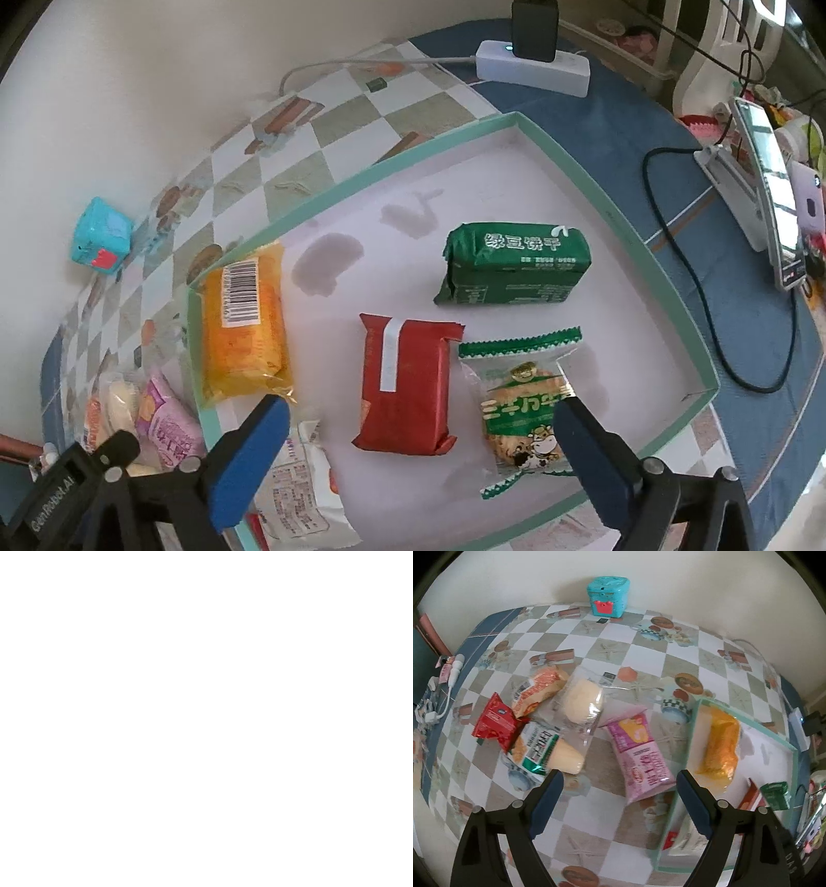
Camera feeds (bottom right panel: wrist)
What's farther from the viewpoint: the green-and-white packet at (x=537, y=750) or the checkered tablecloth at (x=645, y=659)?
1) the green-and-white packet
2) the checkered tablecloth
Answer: 2) the checkered tablecloth
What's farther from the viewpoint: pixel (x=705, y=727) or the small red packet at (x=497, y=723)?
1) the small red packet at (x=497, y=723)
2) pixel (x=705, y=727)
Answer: 2) pixel (x=705, y=727)
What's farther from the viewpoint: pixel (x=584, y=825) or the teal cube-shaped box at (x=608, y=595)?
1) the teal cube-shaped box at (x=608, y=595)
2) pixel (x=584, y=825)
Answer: 1) the teal cube-shaped box at (x=608, y=595)
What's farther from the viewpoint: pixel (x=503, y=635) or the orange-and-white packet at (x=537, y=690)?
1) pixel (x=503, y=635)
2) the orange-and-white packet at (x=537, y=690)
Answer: 1) pixel (x=503, y=635)
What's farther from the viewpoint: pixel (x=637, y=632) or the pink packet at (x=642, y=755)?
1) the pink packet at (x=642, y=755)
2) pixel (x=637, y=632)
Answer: 2) pixel (x=637, y=632)
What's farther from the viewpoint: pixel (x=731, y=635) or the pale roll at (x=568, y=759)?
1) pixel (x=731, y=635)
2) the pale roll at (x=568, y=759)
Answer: 1) pixel (x=731, y=635)
